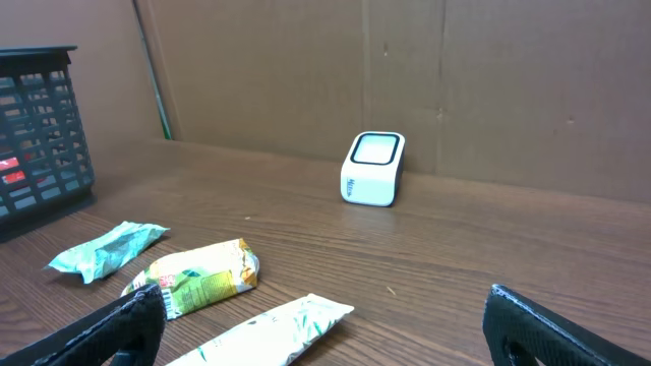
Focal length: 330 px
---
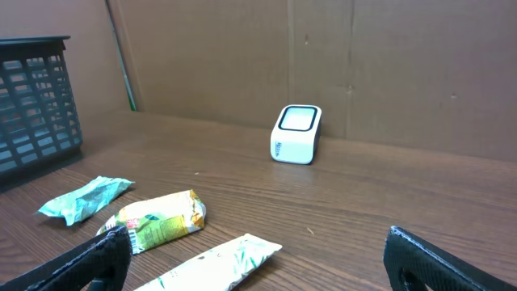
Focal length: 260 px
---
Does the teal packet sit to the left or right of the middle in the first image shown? left
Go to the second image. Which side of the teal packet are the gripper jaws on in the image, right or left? right
